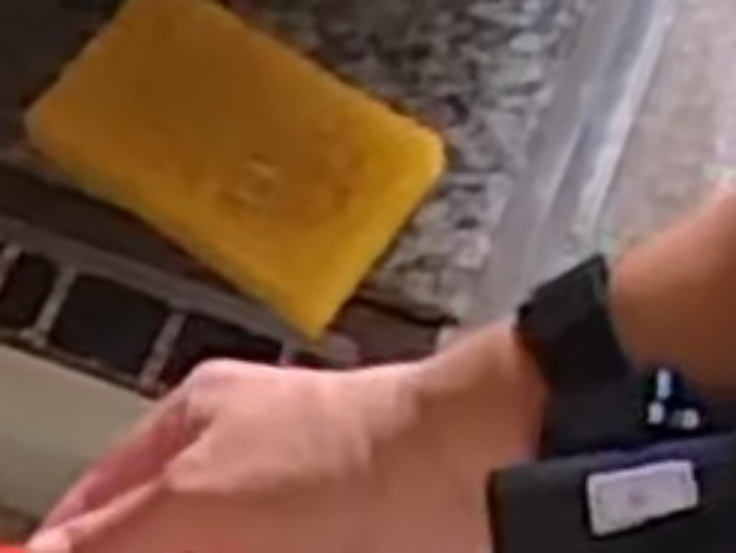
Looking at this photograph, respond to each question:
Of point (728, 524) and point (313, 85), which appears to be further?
point (313, 85)

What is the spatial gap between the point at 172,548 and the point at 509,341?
105 millimetres

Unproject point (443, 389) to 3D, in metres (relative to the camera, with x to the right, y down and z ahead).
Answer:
(0.019, 0.028, 0.538)

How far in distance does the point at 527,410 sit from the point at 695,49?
1237 millimetres

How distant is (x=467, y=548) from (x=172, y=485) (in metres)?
0.08

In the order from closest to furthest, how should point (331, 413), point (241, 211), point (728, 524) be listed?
point (728, 524) → point (331, 413) → point (241, 211)

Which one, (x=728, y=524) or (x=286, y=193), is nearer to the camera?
(x=728, y=524)

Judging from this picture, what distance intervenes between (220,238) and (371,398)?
19.4 cm

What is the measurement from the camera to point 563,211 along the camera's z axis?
4.890 ft

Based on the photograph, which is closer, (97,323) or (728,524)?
(728,524)

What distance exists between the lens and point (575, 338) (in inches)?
20.25

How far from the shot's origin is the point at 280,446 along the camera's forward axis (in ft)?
1.80

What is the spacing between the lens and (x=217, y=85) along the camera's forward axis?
753mm

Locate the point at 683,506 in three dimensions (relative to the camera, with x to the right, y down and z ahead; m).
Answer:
(0.070, 0.051, 0.479)

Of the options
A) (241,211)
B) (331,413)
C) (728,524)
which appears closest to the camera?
(728,524)

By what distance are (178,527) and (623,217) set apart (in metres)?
1.10

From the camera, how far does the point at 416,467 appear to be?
540 mm

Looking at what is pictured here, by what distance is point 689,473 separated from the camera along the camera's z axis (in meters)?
0.48

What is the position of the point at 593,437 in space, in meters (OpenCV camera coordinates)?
(0.053, 0.037, 0.501)

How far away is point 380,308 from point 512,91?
0.317 feet

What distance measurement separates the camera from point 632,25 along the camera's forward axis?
1.59 m

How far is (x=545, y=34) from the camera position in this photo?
78.7 centimetres

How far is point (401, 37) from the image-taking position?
79.5 cm
